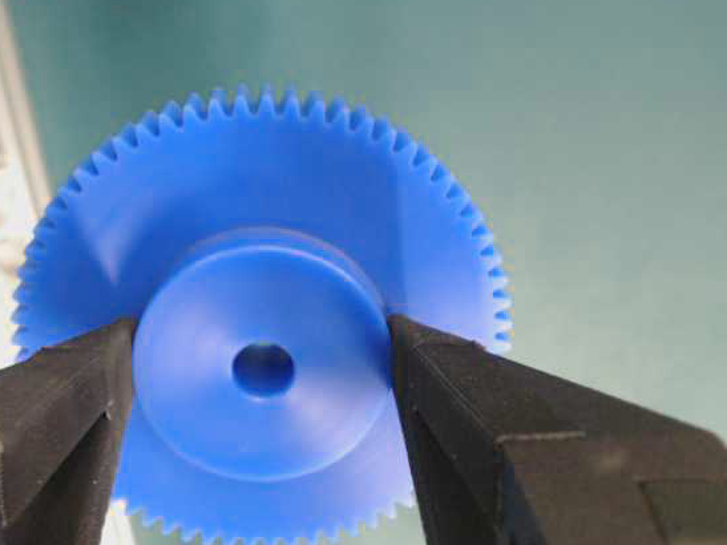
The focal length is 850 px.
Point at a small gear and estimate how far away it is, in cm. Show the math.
Location: (263, 370)
Endpoints: (135, 511), (373, 119)
Span in the image = sqrt((373 - 135)^2 + (511 - 119)^2) = 459 px
True span: about 9.6 cm
Distance from the camera = focal length * true span / span in the image = 850 * 9.6 / 459 = 17.8 cm
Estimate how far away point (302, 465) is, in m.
0.165
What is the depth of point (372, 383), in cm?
16.0
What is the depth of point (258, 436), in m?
0.164
